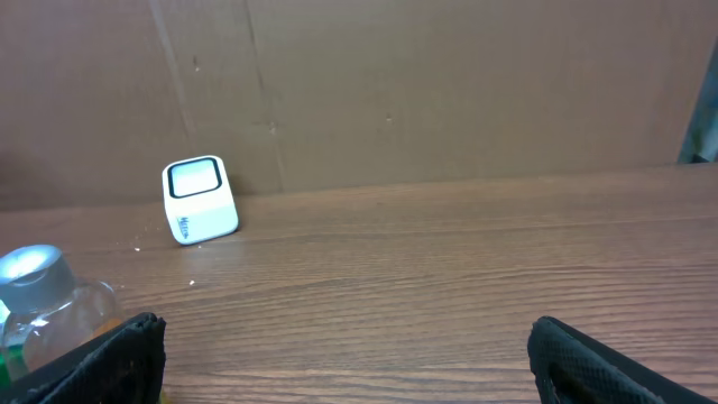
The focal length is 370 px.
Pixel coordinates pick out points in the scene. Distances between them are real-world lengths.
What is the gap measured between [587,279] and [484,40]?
0.350 metres

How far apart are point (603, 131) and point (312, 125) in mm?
461

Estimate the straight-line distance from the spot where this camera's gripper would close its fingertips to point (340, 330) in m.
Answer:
0.259

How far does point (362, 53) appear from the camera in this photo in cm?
54.0

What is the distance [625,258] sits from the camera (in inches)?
15.33

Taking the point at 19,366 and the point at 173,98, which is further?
the point at 173,98

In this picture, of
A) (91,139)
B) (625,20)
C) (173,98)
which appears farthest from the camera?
(91,139)

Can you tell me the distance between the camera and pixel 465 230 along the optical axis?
0.472 m

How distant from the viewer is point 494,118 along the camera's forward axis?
0.570m

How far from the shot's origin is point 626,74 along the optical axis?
530 mm

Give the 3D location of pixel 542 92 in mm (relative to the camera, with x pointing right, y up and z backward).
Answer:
(283, 163, -548)

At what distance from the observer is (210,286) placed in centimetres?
42.0

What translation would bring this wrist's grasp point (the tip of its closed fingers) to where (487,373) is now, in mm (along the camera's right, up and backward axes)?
(103, -100, -188)

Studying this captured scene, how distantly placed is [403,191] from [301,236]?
19.2 centimetres

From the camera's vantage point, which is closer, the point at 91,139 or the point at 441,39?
the point at 441,39

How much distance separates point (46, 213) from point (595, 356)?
863 mm

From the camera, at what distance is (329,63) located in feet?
1.802

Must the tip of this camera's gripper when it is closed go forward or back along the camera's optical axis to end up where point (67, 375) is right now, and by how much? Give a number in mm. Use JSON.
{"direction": "back", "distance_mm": 31}

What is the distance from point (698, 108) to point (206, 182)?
742mm

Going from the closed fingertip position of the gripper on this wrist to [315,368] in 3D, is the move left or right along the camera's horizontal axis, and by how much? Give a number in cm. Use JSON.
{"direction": "left", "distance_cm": 3.3}

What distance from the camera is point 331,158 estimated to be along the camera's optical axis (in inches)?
24.34

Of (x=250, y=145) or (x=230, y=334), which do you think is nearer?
(x=230, y=334)

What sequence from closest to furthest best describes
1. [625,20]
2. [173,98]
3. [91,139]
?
[625,20]
[173,98]
[91,139]

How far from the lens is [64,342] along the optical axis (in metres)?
0.198

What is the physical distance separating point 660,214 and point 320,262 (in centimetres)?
43.6

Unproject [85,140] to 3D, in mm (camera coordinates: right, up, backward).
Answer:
(-476, 105, -636)

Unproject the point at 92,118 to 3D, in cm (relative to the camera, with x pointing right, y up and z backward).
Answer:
(-45.0, 14.0, -61.6)
